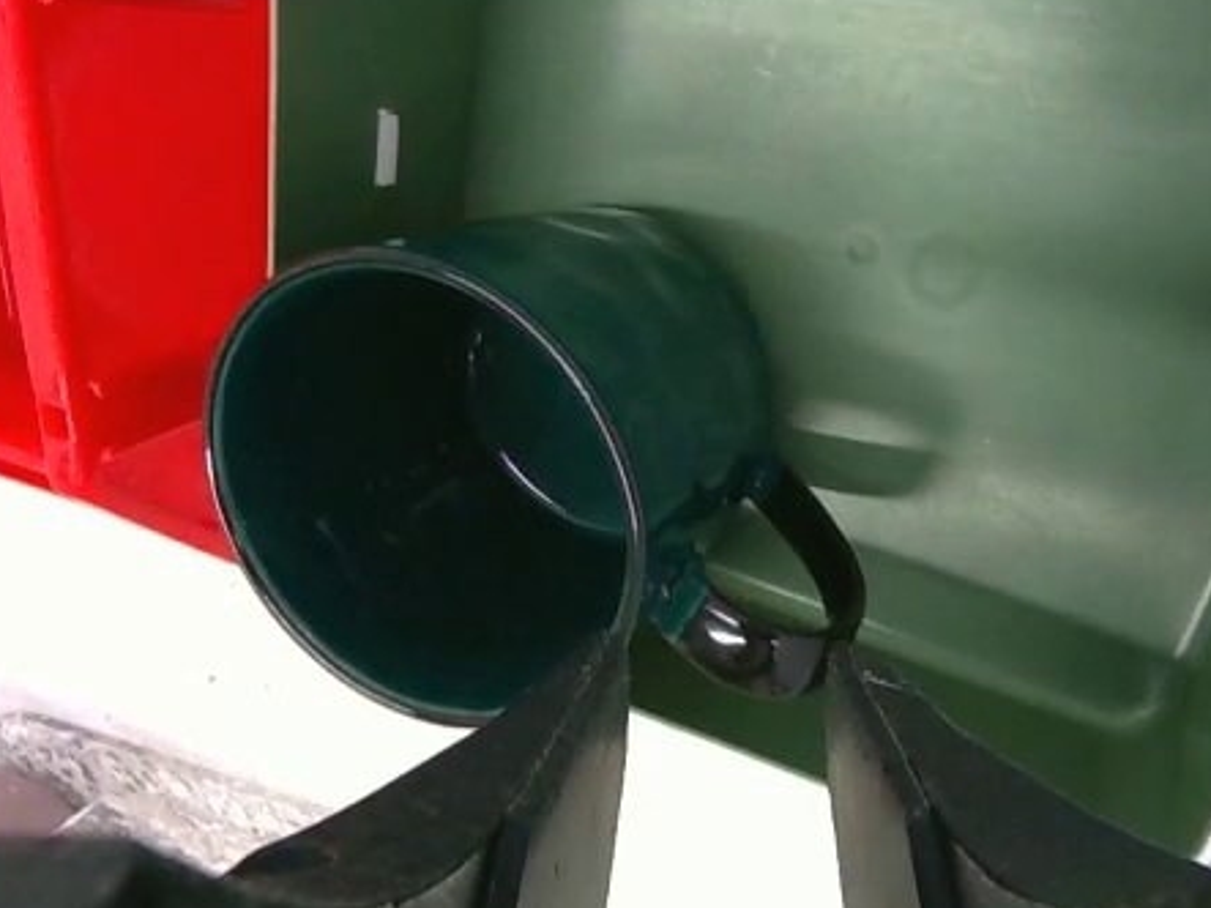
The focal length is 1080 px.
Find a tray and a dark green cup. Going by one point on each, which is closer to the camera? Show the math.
Tray: at (1116, 195), depth ≈ 20.6 cm
Dark green cup: at (490, 433), depth ≈ 26.2 cm
Depths: 20.6 < 26.2
Closer: tray
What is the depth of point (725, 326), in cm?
22.2
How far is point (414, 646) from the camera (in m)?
0.21
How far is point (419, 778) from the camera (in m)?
0.09
